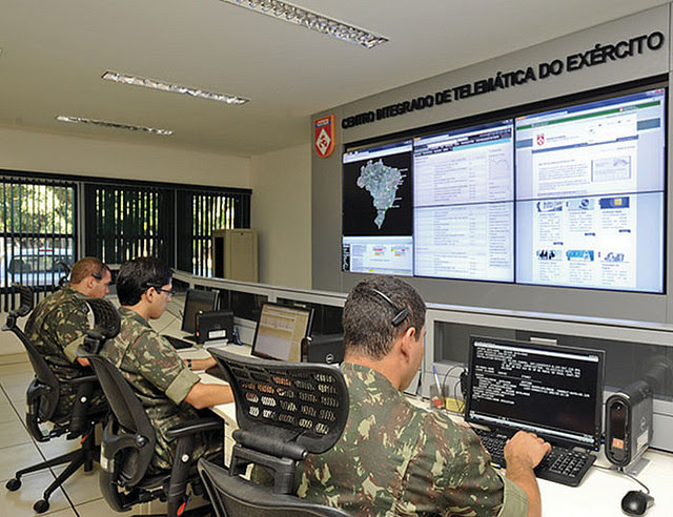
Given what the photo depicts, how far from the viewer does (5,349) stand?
6172 millimetres

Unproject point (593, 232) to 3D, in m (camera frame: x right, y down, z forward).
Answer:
(1.66, -0.17, 3.31)

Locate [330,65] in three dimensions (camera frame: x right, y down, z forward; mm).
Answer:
(-46, -1542, 4090)

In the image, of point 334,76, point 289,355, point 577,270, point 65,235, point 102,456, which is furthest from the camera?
point 65,235

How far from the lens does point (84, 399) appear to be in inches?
105

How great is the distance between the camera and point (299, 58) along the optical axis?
12.9 feet

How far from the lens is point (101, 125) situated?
6086 mm

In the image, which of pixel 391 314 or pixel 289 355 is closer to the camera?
pixel 391 314

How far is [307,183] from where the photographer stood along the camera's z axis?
712 cm

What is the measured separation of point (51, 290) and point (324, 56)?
15.8ft

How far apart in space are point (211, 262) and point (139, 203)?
4.46 feet

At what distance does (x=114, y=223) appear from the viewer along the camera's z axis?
6.90 metres

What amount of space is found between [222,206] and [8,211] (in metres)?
2.83

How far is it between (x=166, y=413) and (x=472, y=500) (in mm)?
1416

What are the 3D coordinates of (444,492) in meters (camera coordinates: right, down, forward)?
(0.22, 0.47, 1.03)

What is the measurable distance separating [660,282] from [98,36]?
12.9 feet

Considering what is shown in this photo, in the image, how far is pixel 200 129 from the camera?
6324 mm

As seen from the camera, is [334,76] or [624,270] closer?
[624,270]

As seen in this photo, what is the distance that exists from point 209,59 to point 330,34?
1060mm

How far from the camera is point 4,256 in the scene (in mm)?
6211

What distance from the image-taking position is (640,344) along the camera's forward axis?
1681 mm

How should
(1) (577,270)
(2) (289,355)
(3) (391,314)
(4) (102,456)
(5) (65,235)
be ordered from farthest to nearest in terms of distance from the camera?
(5) (65,235) > (1) (577,270) > (2) (289,355) > (4) (102,456) > (3) (391,314)
